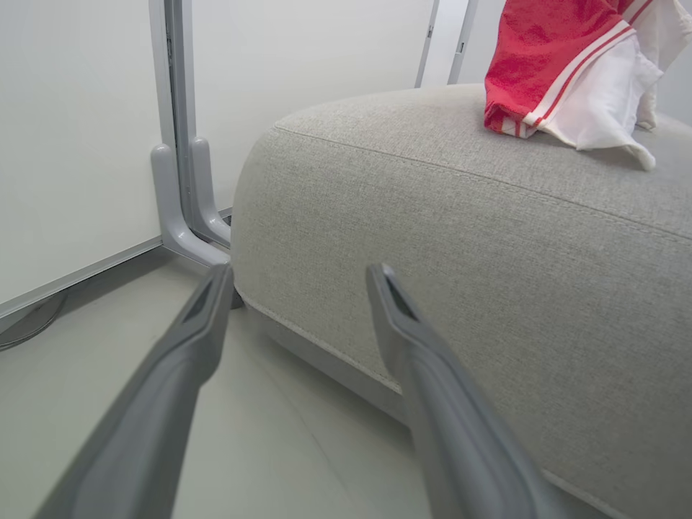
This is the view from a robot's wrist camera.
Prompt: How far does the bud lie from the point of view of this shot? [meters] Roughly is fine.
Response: can't see any bud

Prompt: What's the distance from my viewpoint to the point at [535, 177]? [meters] Roughly is fine.
Response: 0.27

